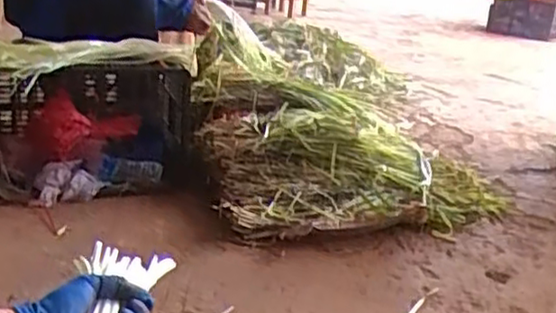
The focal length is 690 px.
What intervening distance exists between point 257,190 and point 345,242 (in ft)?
0.795

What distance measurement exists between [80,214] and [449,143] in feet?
4.054

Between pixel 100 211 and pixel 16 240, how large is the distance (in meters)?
0.212

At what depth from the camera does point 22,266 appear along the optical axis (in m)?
1.453

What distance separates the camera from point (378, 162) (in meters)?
1.792

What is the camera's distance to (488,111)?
2.619 m

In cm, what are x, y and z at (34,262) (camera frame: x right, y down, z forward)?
(-51.1, 22.1, 145.9)

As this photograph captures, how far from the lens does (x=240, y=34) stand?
7.625 ft

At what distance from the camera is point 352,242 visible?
5.178ft

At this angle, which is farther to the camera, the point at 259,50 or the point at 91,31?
the point at 259,50

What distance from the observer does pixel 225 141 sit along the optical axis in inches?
70.16

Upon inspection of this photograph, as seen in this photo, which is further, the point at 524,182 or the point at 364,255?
the point at 524,182

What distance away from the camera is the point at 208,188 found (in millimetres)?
1719

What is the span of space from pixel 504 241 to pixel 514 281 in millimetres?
173

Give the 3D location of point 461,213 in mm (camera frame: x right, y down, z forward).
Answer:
(454, 140, 1717)

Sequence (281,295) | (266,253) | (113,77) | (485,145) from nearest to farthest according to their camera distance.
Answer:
(281,295) < (266,253) < (113,77) < (485,145)

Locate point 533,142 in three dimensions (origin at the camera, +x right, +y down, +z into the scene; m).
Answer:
(0.855, -0.045, 2.320)

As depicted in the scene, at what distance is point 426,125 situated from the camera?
2.463 metres

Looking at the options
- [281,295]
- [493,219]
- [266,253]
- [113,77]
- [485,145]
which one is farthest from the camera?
[485,145]

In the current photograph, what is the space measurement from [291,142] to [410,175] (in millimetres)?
319

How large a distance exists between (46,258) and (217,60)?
113.5 centimetres

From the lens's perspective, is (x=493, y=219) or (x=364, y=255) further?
(x=493, y=219)

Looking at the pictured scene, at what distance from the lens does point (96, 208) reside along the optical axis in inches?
65.55
